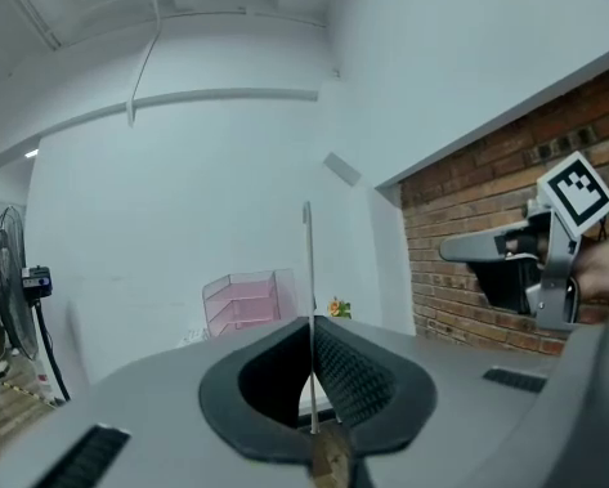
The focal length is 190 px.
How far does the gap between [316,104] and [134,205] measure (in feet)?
4.120

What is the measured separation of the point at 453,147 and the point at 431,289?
631 millimetres

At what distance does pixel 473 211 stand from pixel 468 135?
291 mm

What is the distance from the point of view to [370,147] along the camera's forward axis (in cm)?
91.9

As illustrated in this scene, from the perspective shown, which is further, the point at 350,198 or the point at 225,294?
the point at 350,198

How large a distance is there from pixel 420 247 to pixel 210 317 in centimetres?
95.9

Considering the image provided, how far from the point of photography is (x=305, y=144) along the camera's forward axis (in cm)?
106.5

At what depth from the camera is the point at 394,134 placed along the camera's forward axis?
2.390ft

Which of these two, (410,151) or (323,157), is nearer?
(410,151)

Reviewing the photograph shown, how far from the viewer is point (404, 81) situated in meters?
0.589

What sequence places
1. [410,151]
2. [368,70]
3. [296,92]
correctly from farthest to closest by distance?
[296,92], [368,70], [410,151]

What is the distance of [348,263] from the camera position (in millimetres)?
1072

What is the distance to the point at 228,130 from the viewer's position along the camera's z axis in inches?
38.46

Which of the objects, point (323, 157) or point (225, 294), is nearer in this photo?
point (225, 294)

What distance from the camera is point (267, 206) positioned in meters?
1.002

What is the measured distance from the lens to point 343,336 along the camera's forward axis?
0.088m

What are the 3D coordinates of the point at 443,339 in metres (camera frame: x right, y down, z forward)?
(0.642, 0.459, 0.746)

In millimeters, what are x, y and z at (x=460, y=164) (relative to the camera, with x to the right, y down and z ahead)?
(608, -303, 591)

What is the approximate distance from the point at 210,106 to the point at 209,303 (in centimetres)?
112.0

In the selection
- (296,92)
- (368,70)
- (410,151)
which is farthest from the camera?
(296,92)

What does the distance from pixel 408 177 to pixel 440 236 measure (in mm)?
349

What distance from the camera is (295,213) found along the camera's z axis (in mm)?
1029

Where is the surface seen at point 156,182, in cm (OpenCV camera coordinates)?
(-81.1, -32.3, 88.5)
